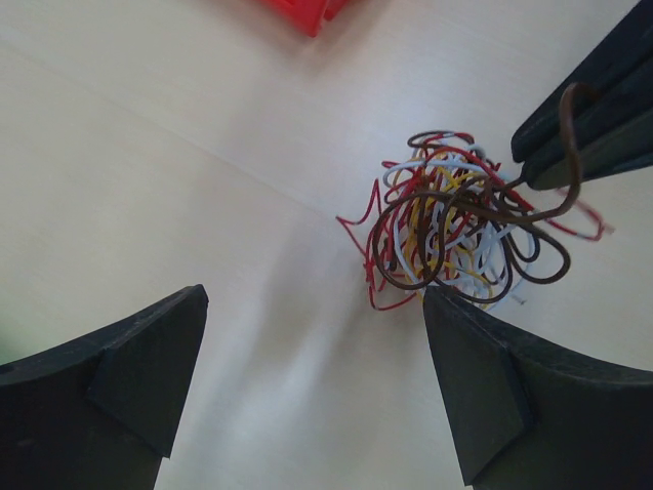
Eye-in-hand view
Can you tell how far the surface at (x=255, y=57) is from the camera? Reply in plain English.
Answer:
The picture puts the surface at (x=255, y=57) at a depth of 0.240 meters.
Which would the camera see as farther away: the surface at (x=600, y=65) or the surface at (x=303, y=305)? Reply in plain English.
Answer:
Out of the surface at (x=600, y=65) and the surface at (x=303, y=305), the one further from the camera is the surface at (x=303, y=305).
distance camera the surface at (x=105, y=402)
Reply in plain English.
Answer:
The surface at (x=105, y=402) has a depth from the camera of 0.084 meters.
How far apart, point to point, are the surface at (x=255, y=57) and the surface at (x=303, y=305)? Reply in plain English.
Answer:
Going straight from the surface at (x=255, y=57) to the surface at (x=303, y=305) covers 0.150 meters.
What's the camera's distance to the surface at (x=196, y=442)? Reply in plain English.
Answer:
The estimated depth of the surface at (x=196, y=442) from the camera is 0.218 meters.
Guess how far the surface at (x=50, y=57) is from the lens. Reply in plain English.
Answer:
Relative to the camera, the surface at (x=50, y=57) sits at a depth of 0.250 meters.
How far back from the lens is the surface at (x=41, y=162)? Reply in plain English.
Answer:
The estimated depth of the surface at (x=41, y=162) from the camera is 0.243 meters.
